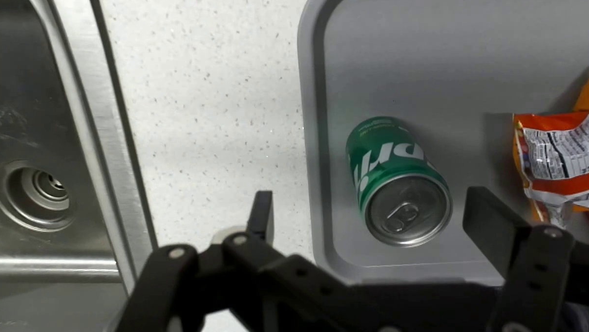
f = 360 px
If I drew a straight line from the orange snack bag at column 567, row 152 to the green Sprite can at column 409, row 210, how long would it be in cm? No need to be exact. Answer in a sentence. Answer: The distance separating the orange snack bag at column 567, row 152 and the green Sprite can at column 409, row 210 is roughly 13 centimetres.
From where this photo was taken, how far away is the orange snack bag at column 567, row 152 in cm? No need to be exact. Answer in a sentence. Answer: The distance from the camera to the orange snack bag at column 567, row 152 is 25 centimetres.
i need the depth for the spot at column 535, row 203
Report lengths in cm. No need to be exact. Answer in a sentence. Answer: The camera is separated from the spot at column 535, row 203 by 28 centimetres.
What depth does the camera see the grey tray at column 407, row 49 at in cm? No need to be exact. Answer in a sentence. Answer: The grey tray at column 407, row 49 sits 27 centimetres from the camera.
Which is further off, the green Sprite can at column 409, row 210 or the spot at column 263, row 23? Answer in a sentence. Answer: Looking at the green Sprite can at column 409, row 210 and the spot at column 263, row 23, the one further back is the spot at column 263, row 23.
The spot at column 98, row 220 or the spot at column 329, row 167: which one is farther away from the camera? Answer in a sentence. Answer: Comparing how far the spot at column 98, row 220 and the spot at column 329, row 167 are from the camera, the farther is the spot at column 98, row 220.
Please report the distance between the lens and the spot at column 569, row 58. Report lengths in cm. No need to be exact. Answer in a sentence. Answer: Along the camera's viewing axis, the spot at column 569, row 58 is 27 centimetres out.
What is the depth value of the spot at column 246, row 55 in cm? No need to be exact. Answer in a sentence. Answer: The estimated depth of the spot at column 246, row 55 from the camera is 28 centimetres.
